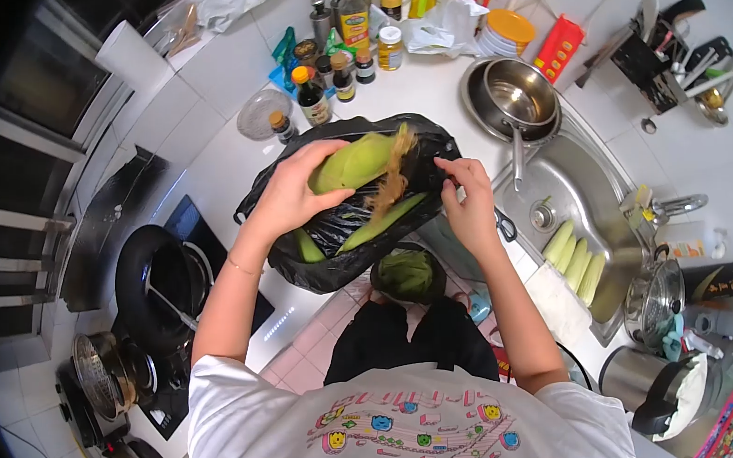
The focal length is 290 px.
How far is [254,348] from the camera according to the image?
1.364 m

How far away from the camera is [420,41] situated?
54.7cm

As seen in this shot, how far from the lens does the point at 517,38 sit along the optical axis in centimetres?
50.8

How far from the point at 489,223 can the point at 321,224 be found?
38.9cm

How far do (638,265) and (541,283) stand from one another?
58.0 centimetres

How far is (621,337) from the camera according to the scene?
0.510 meters

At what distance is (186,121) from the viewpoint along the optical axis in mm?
571

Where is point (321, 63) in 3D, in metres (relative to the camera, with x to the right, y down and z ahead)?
(-0.110, -0.377, 0.564)

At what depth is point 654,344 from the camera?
439 millimetres

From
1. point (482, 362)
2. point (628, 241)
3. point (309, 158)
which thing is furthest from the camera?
point (628, 241)

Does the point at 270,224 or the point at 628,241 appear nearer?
the point at 270,224

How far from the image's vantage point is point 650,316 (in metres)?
0.512

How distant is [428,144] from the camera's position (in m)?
0.462

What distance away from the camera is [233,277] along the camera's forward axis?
0.313 m

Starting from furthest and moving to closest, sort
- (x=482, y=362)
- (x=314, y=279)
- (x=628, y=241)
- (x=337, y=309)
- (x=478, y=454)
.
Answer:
(x=337, y=309), (x=628, y=241), (x=314, y=279), (x=482, y=362), (x=478, y=454)

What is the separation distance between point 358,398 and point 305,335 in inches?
45.88

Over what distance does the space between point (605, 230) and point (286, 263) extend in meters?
0.981

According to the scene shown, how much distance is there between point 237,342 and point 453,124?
2.113 feet

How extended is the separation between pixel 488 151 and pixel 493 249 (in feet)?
1.214

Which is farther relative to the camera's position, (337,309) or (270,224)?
(337,309)

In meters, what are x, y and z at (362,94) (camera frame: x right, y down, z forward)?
(-0.018, -0.352, 0.689)

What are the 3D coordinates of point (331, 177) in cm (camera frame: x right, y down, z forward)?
(-4.2, -6.2, 33.6)

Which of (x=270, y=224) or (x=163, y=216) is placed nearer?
(x=270, y=224)
